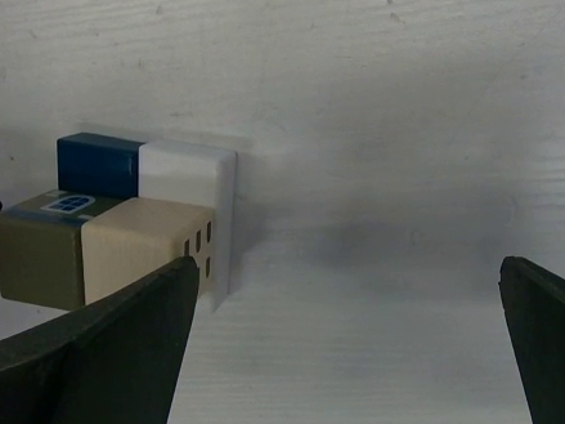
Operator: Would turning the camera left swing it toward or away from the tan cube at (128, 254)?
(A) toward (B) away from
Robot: (A) toward
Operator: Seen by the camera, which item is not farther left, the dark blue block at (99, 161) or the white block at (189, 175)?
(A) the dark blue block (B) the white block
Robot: (B) the white block
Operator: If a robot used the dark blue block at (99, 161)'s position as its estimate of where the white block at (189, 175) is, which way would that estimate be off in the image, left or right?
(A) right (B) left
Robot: (B) left
